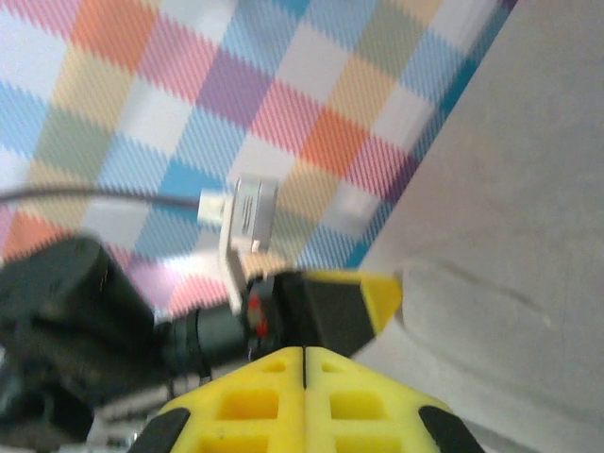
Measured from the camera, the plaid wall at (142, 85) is 51.7 cm away.
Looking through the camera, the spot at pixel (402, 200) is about 57.3 cm away.
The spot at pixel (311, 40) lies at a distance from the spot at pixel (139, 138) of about 29.0 cm.
